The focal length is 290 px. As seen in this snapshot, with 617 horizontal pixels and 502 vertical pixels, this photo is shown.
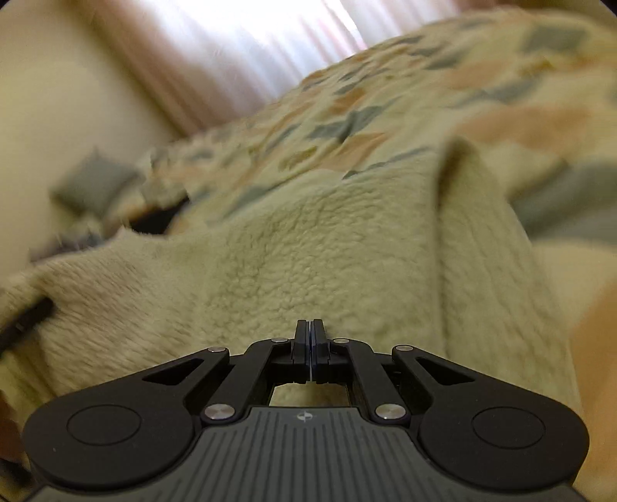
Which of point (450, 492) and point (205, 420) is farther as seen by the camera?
point (205, 420)

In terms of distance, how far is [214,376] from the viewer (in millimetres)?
78

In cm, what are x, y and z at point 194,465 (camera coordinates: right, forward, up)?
(-2.1, 4.2, -3.8)

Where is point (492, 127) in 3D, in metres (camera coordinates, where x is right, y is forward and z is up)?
(0.216, 0.261, 0.159)

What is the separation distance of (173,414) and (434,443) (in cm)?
5.8

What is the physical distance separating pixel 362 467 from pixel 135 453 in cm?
4.4

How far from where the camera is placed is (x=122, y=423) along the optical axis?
4.7cm

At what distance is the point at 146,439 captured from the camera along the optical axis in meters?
0.04

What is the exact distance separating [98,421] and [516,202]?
0.28 m

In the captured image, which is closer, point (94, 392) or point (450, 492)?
point (450, 492)

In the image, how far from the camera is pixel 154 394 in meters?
0.06

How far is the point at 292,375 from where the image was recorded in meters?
0.09

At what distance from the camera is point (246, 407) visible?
0.06 meters

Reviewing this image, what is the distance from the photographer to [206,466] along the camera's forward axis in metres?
0.04

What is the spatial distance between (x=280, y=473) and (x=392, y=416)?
0.095 ft

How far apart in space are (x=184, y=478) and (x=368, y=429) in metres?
0.04

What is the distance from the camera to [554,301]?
0.372 ft

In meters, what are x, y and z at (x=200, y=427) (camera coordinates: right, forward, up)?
(-0.025, 0.055, -0.038)

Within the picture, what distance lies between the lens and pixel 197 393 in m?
0.07
